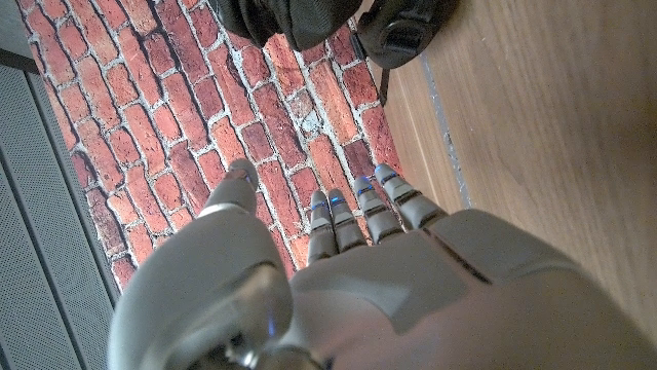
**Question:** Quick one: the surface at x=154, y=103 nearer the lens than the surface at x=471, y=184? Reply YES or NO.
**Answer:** NO

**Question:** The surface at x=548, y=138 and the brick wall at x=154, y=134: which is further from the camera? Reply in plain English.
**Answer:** Between the surface at x=548, y=138 and the brick wall at x=154, y=134, the one lying at greater depth is the brick wall at x=154, y=134.

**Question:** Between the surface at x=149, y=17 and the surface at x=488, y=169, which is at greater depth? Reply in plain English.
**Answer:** Of the surface at x=149, y=17 and the surface at x=488, y=169, the one sitting further away is the surface at x=149, y=17.

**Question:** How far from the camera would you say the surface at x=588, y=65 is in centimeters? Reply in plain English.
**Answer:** From the lens, the surface at x=588, y=65 is about 10.0 cm away.

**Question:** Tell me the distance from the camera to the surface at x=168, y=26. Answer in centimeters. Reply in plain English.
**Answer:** In camera coordinates, the surface at x=168, y=26 has a depth of 55.9 cm.

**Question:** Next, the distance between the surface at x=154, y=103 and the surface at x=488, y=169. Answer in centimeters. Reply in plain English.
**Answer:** The surface at x=154, y=103 and the surface at x=488, y=169 are 71.9 cm apart.

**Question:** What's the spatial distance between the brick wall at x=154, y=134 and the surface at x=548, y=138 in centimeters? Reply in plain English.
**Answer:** The distance separating the brick wall at x=154, y=134 and the surface at x=548, y=138 is roughly 74.1 cm.

